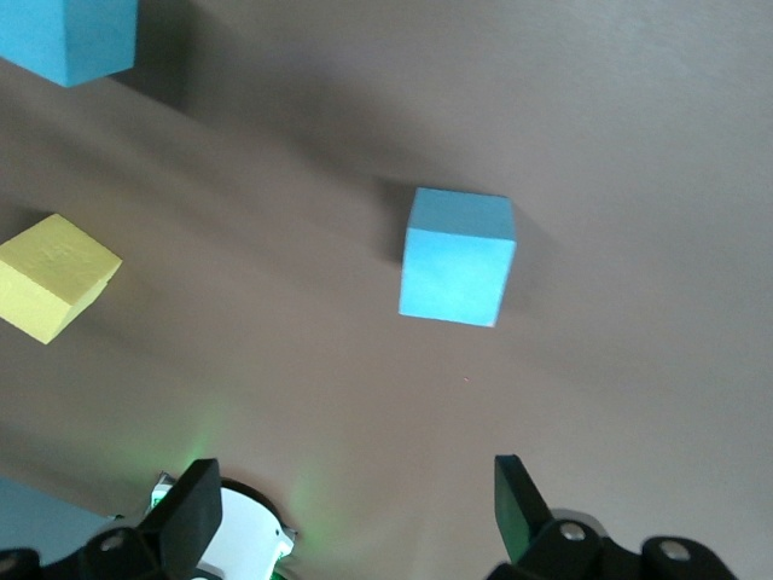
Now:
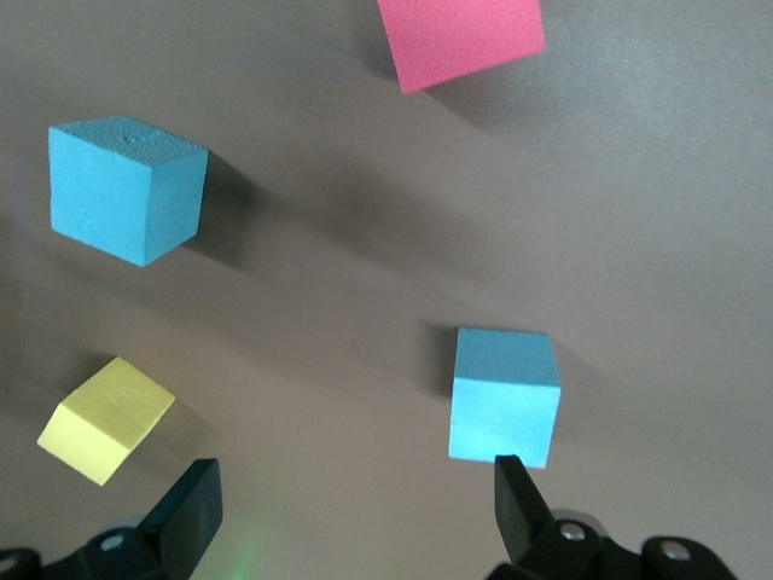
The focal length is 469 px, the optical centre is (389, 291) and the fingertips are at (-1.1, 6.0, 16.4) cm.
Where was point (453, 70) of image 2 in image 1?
out of view
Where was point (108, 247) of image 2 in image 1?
[21, 60]
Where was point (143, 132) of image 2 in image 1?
out of view
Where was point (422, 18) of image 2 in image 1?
out of view
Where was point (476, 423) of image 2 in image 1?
[428, 278]
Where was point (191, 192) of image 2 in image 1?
[122, 8]
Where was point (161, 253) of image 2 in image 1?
[88, 77]
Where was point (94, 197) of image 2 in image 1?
out of view
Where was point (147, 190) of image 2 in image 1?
out of view
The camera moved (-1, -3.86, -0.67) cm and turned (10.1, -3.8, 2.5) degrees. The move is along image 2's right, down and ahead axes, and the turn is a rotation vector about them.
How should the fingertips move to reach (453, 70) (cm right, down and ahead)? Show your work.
Same point in image 1: out of view, so can't triangulate
Estimated depth ≈ 19.4 cm
Right of the camera = (x - centre x) × depth / focal length = (453 - 389) × 19.4 / 469 = 2.6 cm
Down from the camera = (y - centre y) × depth / focal length = (70 - 291) × 19.4 / 469 = -9.1 cm
Offset = (right, down, depth) - fingertips = (2.6, -9.1, 19.4) - (-1.1, 6.0, 16.4) = (3.7, -15.1, 3.0) cm
If I closed now, would that point be between the fingertips? no
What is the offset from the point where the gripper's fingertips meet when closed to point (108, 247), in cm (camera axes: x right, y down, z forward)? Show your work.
Same point in image 1: (21, 60)
Lens distortion: small
Without the rotation = (21, 60) rotated by (-10.1, 3.8, -2.5) degrees = (82, 177)
Disparity in y = 177 - 247 = -70 px
Pixels from centre = 177 - 291 = -114 px
Depth = (focal length × move down - pixels from centre × move ahead) / disparity = (469 × (-3.86) - (-114) × (-0.67)) / (-70) = (-1810.34 - 76.38) / (-70) = -1886.72 / (-70) = 27.0 cm
Right of the camera ≈ -16.4 cm
Down from the camera ≈ -2.6 cm
Offset = (right, down, depth) - fingertips = (-16.4, -2.6, 27.0) - (-1.1, 6.0, 16.4) = (-15.3, -8.6, 10.6) cm
If I closed now, would that point be between the fingertips? no
